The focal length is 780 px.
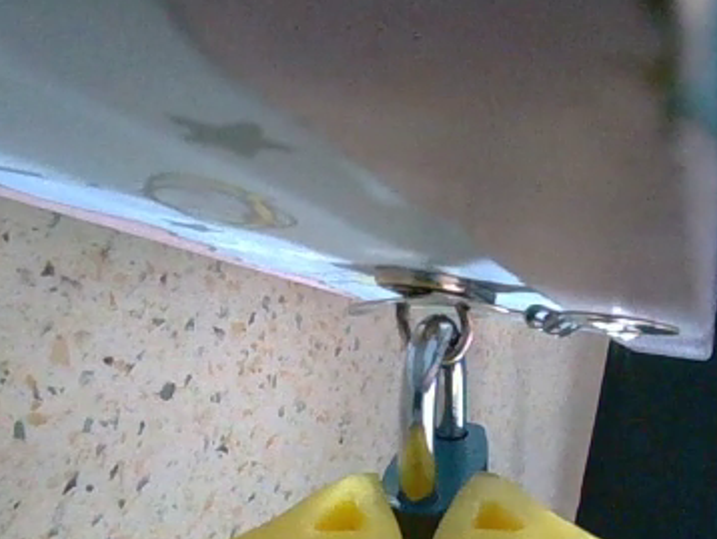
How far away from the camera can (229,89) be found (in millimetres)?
66

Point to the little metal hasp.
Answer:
(437, 289)

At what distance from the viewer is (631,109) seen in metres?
0.06

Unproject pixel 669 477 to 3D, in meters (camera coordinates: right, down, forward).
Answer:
(0.268, 0.179, 0.659)

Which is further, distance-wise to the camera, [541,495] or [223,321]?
[541,495]

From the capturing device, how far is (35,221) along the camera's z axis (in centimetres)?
10.8

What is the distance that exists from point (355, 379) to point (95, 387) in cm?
9.5

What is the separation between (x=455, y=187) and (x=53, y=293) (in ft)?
0.21

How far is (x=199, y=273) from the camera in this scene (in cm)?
14.2

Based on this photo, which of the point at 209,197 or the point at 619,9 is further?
the point at 209,197

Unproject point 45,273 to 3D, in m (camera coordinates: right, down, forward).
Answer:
(-0.044, 0.000, 0.112)

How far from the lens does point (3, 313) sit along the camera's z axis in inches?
4.21

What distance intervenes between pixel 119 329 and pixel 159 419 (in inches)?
0.85

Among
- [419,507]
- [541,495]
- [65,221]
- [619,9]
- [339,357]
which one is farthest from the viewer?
[541,495]

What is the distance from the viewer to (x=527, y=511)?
0.264 feet

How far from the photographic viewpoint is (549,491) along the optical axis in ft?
1.66

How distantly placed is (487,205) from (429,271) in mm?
23

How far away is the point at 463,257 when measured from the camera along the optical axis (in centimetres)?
9.5
